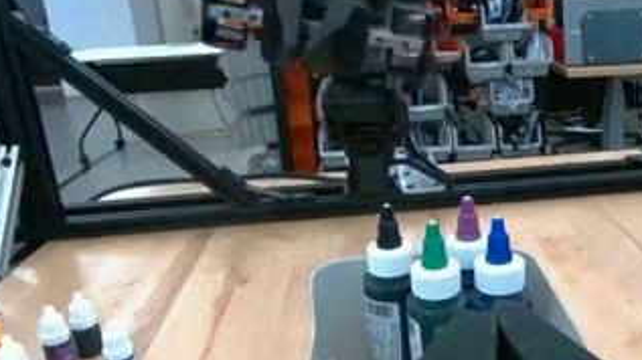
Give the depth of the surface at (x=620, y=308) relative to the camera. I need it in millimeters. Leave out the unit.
467
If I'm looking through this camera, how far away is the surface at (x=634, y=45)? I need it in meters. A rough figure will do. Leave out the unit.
2.12
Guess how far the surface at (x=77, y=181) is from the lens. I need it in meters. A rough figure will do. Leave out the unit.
3.73
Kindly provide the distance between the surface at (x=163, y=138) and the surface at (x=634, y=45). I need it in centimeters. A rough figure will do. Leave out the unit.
190
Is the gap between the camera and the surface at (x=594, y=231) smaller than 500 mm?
no
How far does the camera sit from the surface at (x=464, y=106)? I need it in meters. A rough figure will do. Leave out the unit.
2.28
